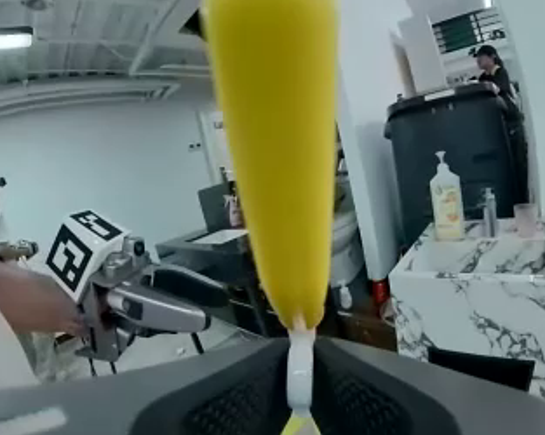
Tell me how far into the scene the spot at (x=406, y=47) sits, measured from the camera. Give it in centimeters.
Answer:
The spot at (x=406, y=47) sits about 186 cm away.
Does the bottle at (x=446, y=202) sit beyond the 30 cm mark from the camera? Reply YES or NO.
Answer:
YES
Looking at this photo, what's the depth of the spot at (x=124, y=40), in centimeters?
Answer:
236 cm from the camera.
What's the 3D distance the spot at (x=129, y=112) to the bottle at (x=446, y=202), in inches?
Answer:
My estimate is 147 in.
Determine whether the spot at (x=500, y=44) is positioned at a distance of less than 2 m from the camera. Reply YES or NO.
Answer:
NO
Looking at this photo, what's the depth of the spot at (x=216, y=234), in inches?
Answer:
It's 68 in away.
